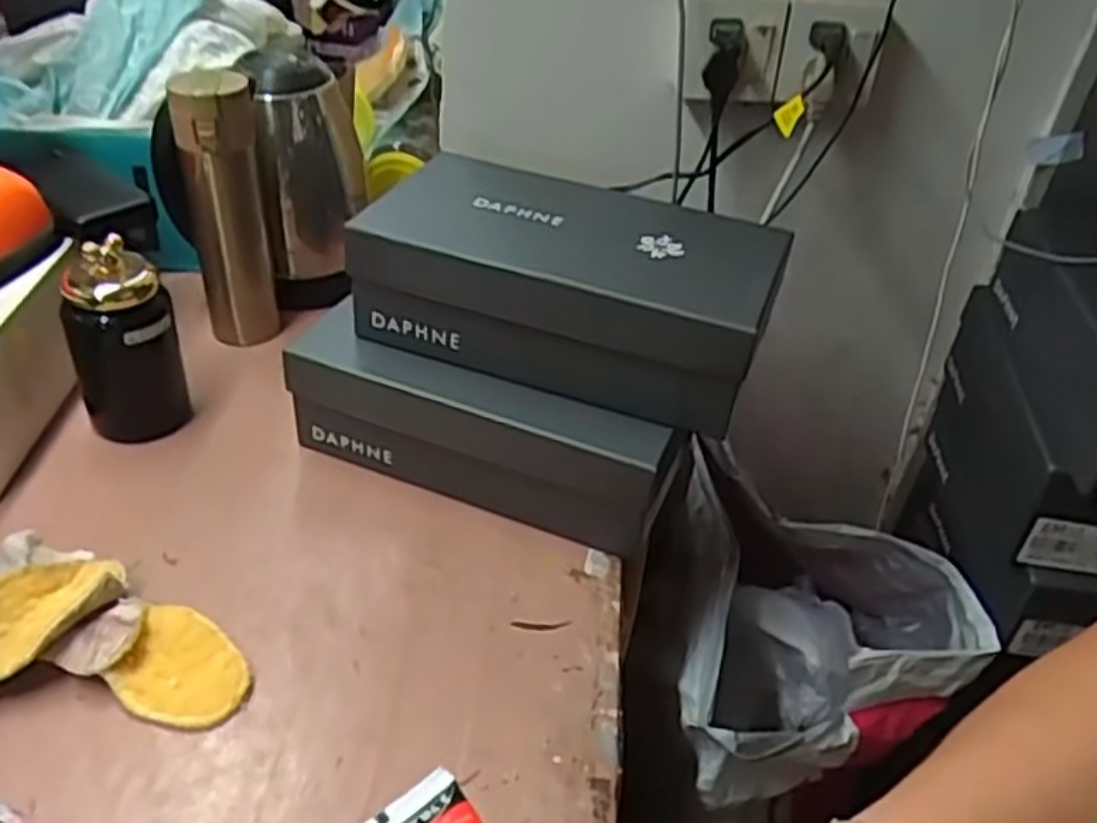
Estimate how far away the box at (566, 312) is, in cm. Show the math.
Edge pixels: (345, 235), (762, 335)
Actual size ≈ 33.1 cm
Size in the image = √((762 - 345)² + (335 - 235)²) = 429 px
Focal length ≈ 910 px
Depth = focal length × actual size / size in the image = 910 × 33.1 / 429 = 70.2 cm
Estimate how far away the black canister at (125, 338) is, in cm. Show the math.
Edge pixels: (95, 242), (149, 440)
Actual size ≈ 16.3 cm
Size in the image = √((149 - 95)² + (440 - 242)²) = 205 px
Depth = focal length × actual size / size in the image = 910 × 16.3 / 205 = 72.4 cm
